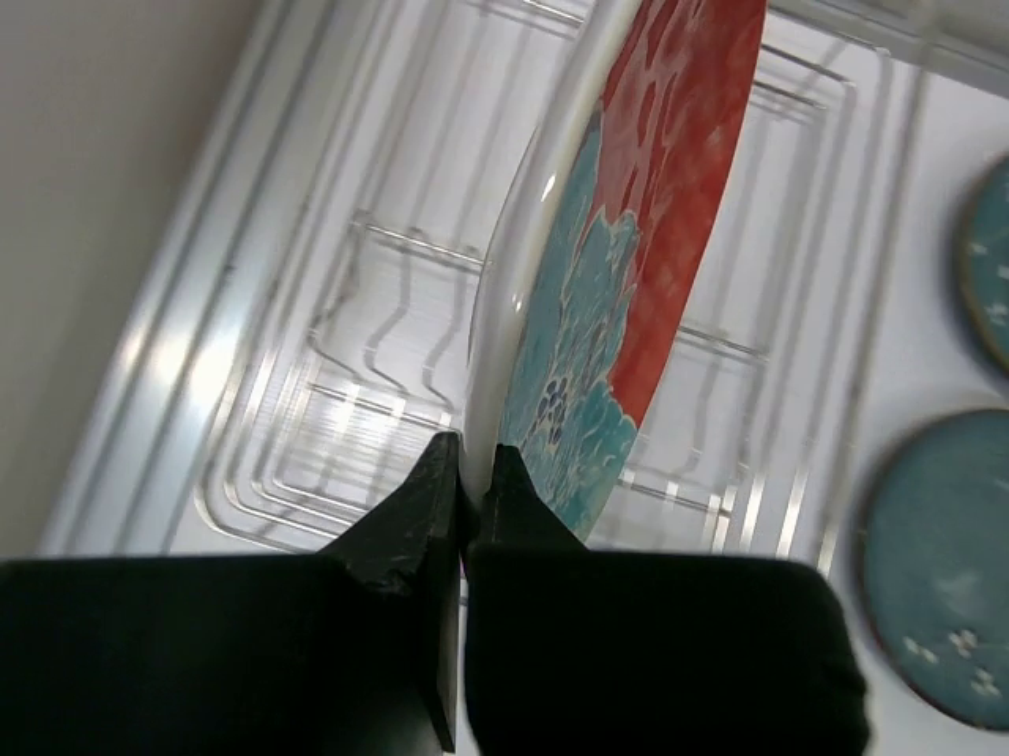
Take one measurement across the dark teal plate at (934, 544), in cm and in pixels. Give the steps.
True span ~ 18.5 cm
Edge pixels: (933, 424), (933, 706)
Span in the image = 706 - 424 = 282 px
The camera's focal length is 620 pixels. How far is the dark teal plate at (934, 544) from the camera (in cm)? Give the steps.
Depth = focal length * true span / span in the image = 620 * 18.5 / 282 = 40.7 cm
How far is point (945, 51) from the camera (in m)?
0.478
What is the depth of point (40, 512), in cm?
37.4
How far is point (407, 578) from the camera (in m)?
0.067
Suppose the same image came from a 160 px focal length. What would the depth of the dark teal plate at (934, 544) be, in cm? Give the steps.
Depth = focal length * true span / span in the image = 160 * 18.5 / 282 = 10.5 cm
